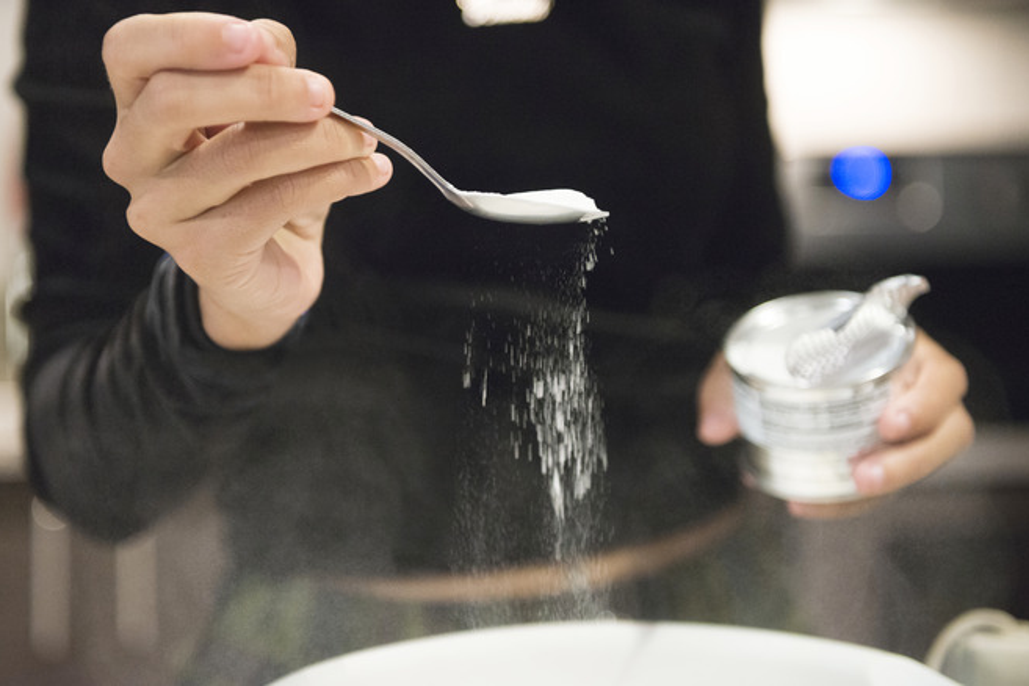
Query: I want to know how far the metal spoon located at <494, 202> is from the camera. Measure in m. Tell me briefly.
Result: Close to 0.335 metres.
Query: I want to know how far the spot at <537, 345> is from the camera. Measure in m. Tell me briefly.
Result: Close to 0.367 metres.
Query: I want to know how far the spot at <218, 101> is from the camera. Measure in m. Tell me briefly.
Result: Close to 0.268 metres.
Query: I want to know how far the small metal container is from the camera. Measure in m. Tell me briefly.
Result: Close to 0.354 metres.
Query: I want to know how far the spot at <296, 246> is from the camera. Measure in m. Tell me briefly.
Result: Close to 0.359 metres.
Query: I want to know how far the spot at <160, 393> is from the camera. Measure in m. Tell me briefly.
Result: Close to 0.372 metres.
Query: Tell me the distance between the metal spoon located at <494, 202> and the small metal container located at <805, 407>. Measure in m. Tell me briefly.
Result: 0.124 metres or so.
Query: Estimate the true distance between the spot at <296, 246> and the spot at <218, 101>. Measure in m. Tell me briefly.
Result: 0.095 metres or so.
